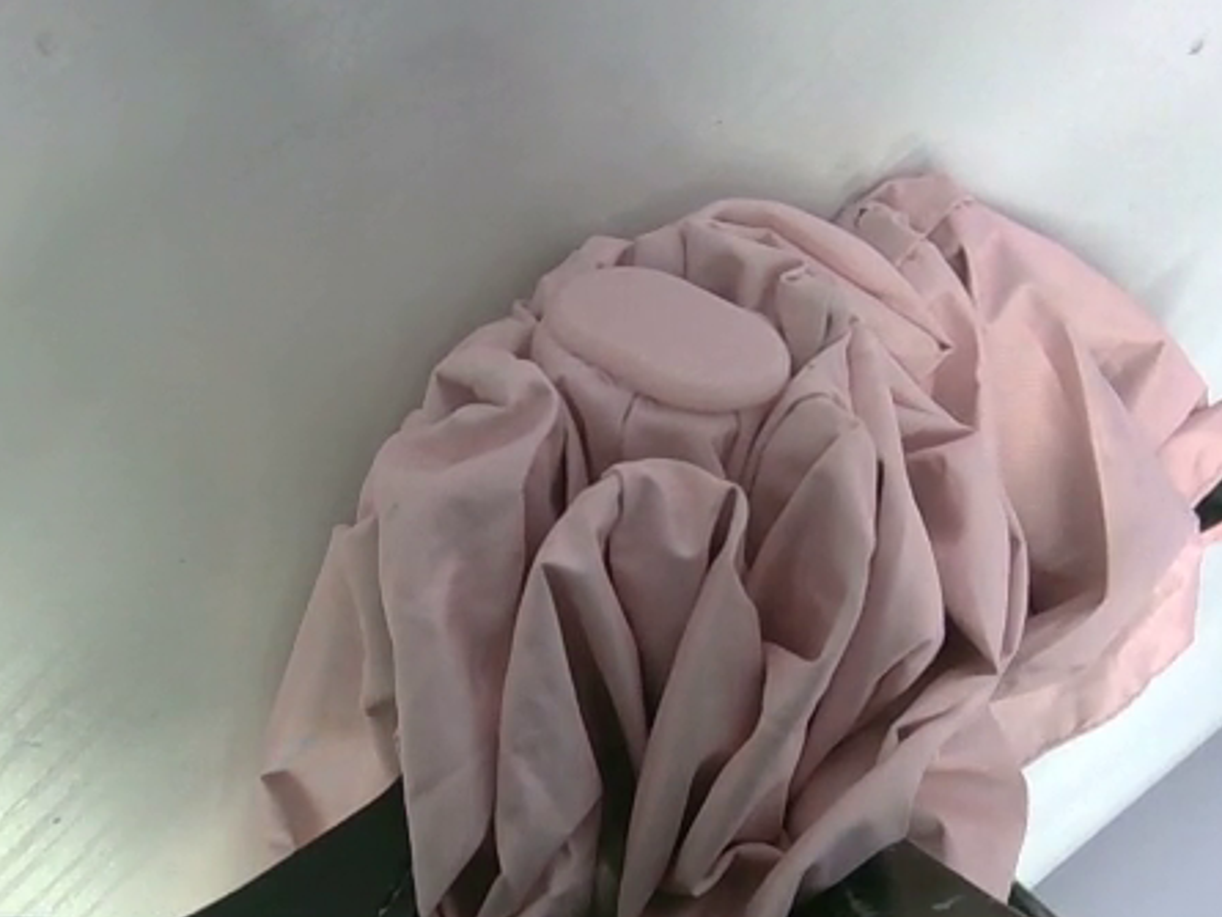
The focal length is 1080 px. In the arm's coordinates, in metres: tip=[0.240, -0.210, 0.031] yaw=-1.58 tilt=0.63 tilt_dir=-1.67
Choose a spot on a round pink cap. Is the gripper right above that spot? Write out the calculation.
Round pink cap: at (668, 341)
Going straight down, the gripper lands at: (498, 604)
Error right in the image ≈ 0.011 m
Error up in the image ≈ 0.062 m
Image right, in the arm's axes = (cos(yaw), sin(yaw)) = (cos(-1.58), sin(-1.58)) = (-0.009, -1.000)
Image up, in the arm's axes = (-sin(yaw), cos(yaw)) = (1.000, -0.009)
Move = error right · image right + error up · image up = 0.011 · (-0.009, -1.000) + 0.062 · (1.000, -0.009) = (0.062, -0.012) m
New position = tip + move = (0.240, -0.210) + (0.062, -0.012) = (0.302, -0.222) m
Length of the move = √(0.062² + (-0.012)²) = 0.063 m
Lined up (within 0.02 m)? 0.063 ≥ 0.02, so no
